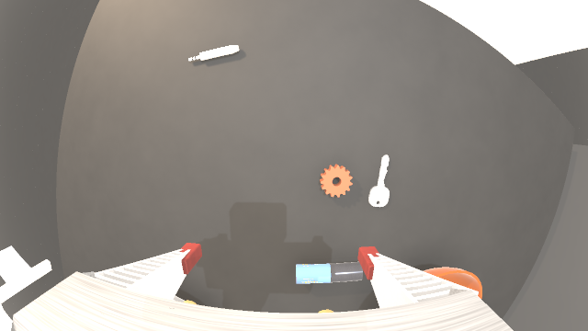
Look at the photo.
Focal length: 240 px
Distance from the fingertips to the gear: 4.7 inches.
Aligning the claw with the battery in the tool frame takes 1.7 inches right and 2.9 inches down.
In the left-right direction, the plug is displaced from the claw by 2.7 inches left.
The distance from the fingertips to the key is 5.8 inches.
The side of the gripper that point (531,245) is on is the right.
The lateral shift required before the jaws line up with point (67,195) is 12.9 inches left.
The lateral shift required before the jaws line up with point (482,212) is 9.7 inches right.
